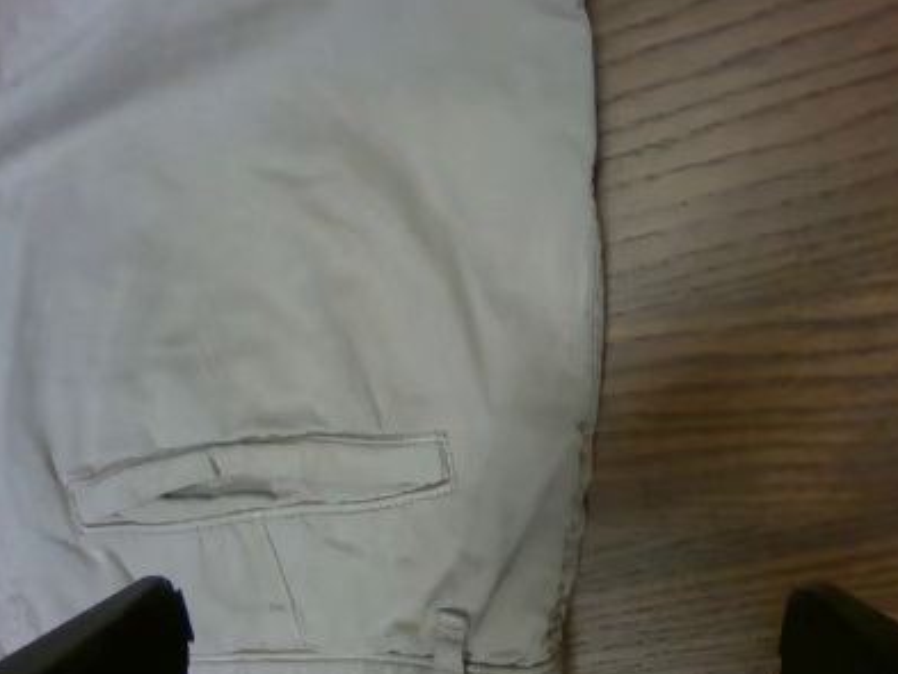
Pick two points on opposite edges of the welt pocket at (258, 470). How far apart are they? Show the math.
Physical span ≈ 2.9 cm
Edges: (256, 440), (262, 515)
Apparent span = √((262 - 256)² + (515 - 440)²) = 75 px
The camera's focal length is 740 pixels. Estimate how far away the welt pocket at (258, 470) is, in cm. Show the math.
Distance = focal length × physical span / apparent span = 740 × 2.9 / 75 = 28.6 cm
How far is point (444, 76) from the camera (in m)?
0.254
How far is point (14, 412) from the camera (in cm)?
30.3
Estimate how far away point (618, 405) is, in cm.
24.9
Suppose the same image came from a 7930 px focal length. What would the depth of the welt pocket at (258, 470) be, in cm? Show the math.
Distance = focal length × physical span / apparent span = 7930 × 2.9 / 75 = 306.6 cm
